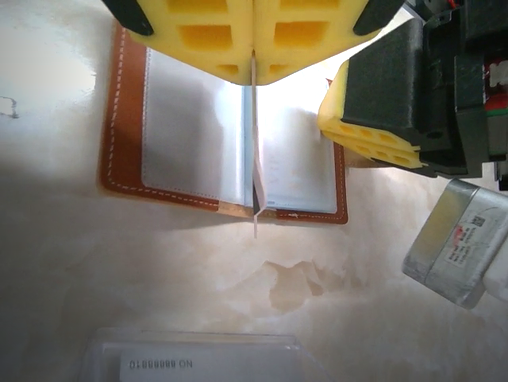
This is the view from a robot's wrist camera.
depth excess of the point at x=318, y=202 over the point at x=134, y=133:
5.6 centimetres
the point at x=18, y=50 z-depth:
12.4 centimetres
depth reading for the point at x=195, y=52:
7.0 centimetres
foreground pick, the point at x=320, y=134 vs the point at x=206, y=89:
The point at x=206, y=89
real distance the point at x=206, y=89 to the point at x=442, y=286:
13.1 centimetres
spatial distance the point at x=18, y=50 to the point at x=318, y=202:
16.1 centimetres
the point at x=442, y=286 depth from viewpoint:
11.1 centimetres
